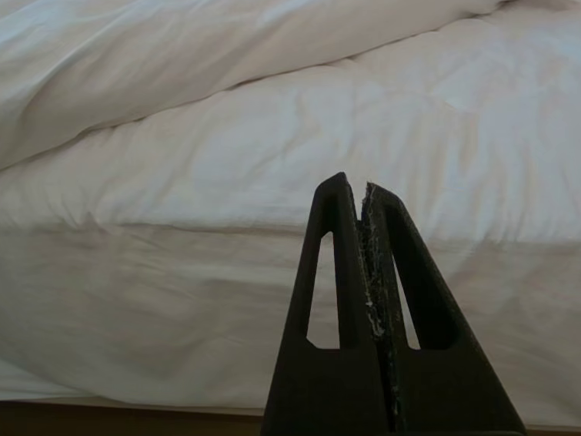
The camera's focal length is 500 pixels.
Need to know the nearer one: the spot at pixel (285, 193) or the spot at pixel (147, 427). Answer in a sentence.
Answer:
Checking the spot at pixel (285, 193) against the spot at pixel (147, 427), the one with less depth is the spot at pixel (285, 193).
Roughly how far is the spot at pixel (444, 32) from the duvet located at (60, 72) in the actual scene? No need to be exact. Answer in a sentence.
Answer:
The vector from the spot at pixel (444, 32) to the duvet located at (60, 72) has a length of 364 millimeters.
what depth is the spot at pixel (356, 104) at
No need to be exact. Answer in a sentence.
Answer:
From where the picture was taken, the spot at pixel (356, 104) is about 409 millimeters away.
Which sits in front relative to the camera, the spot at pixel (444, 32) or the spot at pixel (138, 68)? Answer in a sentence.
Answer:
Of the spot at pixel (444, 32) and the spot at pixel (138, 68), the one in front from the camera's view is the spot at pixel (138, 68).
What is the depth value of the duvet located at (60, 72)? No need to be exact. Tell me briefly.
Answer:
The depth of the duvet located at (60, 72) is 360 millimeters.
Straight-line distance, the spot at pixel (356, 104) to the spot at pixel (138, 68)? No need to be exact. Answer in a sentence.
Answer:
The distance of the spot at pixel (356, 104) from the spot at pixel (138, 68) is about 172 millimeters.
